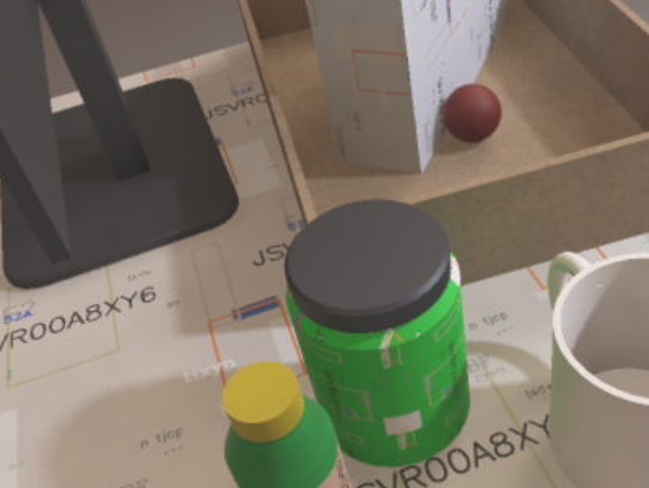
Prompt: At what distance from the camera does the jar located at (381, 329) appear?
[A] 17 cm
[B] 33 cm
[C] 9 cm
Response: B

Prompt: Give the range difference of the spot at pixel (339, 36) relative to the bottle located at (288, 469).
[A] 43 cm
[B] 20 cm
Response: B

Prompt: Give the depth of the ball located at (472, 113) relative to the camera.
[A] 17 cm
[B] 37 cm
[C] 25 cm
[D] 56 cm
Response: D

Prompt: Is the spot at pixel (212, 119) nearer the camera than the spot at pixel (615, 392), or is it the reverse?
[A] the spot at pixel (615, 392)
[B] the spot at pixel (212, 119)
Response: A

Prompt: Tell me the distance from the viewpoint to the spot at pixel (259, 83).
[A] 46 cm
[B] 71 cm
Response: B

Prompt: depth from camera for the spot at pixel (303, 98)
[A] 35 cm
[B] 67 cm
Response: B

